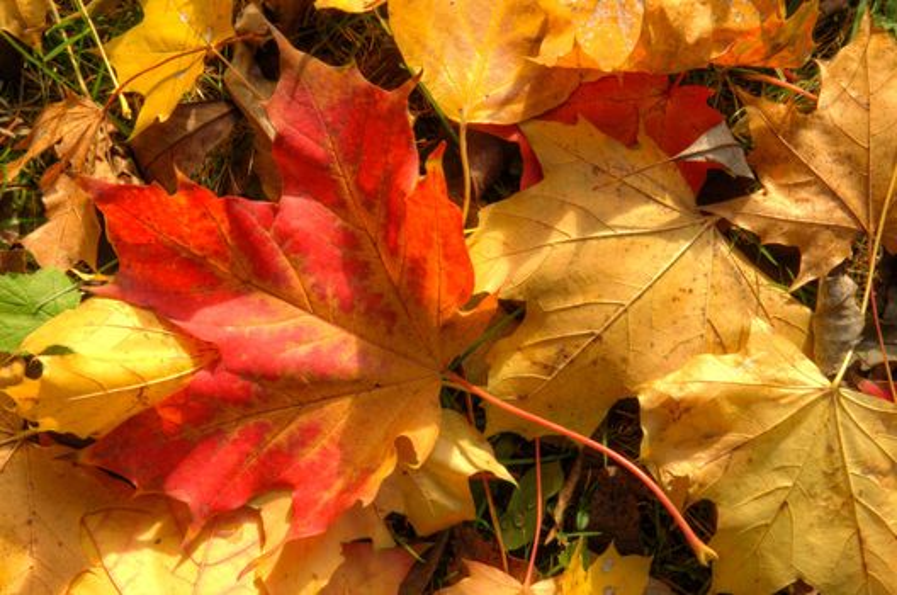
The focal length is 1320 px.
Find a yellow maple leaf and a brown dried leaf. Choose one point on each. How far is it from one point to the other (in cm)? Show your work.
Yellow maple leaf: at (610, 277), depth ≈ 37.6 cm
Brown dried leaf: at (182, 141), depth ≈ 41.0 cm
Difference across the image ≈ 13.6 cm
Depth difference = 41.0 - 37.6 = 3.4 cm
Total distance = √(difference across the image² + depth difference²) = √(13.6² + 3.4²) = 14.0 cm
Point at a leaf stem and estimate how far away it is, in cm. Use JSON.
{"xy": [603, 449], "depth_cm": 37.2}
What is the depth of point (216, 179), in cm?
41.7
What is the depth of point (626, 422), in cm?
41.2
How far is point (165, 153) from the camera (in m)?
0.410
